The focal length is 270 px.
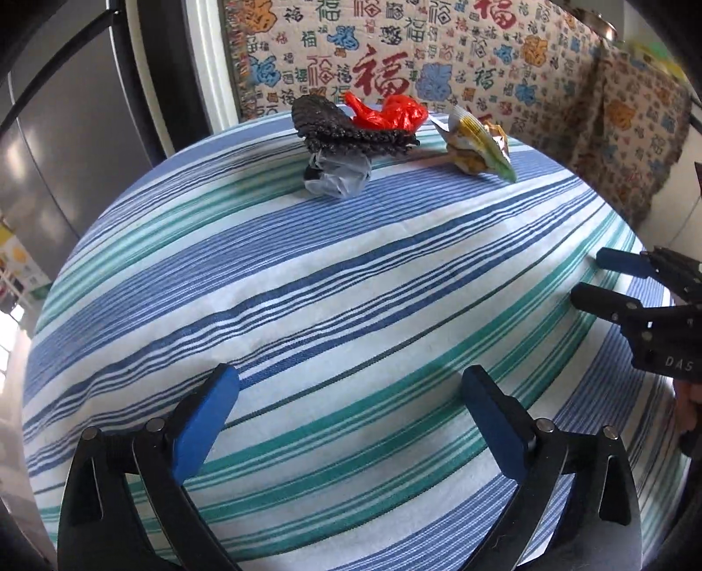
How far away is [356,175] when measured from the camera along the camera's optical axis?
0.165 m

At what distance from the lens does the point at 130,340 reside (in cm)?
11.7

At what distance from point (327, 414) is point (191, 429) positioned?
54 mm

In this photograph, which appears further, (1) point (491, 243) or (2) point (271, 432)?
(1) point (491, 243)

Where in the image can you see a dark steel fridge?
(66, 131)

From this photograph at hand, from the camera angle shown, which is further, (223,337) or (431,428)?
(223,337)

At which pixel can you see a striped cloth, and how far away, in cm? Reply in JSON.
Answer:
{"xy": [351, 281], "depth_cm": 14.0}

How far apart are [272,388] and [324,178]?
0.434 ft

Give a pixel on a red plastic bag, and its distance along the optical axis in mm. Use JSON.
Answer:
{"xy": [388, 112], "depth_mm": 180}

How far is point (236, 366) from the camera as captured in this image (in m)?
0.113

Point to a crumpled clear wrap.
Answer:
[338, 175]

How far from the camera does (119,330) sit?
12.0 centimetres

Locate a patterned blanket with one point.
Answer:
(438,52)

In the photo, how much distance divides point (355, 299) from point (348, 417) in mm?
57

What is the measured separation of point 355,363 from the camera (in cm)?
11.5

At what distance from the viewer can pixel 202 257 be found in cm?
15.2

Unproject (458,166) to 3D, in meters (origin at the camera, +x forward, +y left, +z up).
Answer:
(0.206, -0.096, 0.108)

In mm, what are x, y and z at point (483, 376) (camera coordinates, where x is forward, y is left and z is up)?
(94, -54, -34)

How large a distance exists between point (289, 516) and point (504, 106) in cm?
78.9

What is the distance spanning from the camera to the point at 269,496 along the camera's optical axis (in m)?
0.080

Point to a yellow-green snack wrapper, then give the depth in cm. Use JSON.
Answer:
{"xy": [478, 142], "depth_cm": 16.4}

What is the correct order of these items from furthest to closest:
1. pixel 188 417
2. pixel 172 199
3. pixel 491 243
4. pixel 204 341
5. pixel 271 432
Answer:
pixel 172 199
pixel 491 243
pixel 204 341
pixel 271 432
pixel 188 417

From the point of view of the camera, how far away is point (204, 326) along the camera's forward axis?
12.4 cm
